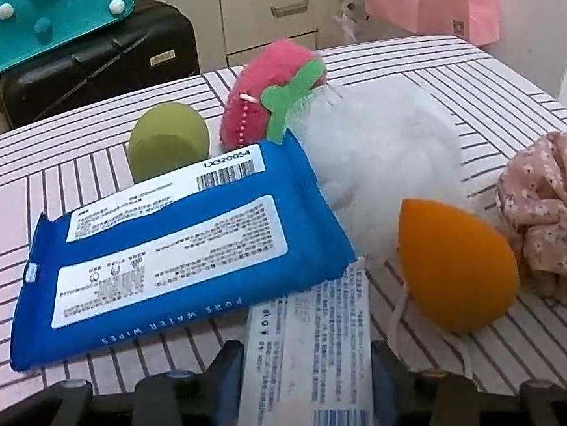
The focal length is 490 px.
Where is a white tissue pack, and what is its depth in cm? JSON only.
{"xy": [306, 391], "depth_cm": 13.1}
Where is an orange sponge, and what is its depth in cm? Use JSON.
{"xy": [456, 275], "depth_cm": 15.6}
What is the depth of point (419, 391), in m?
0.110
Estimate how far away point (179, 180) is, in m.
0.193
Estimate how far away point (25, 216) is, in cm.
22.3
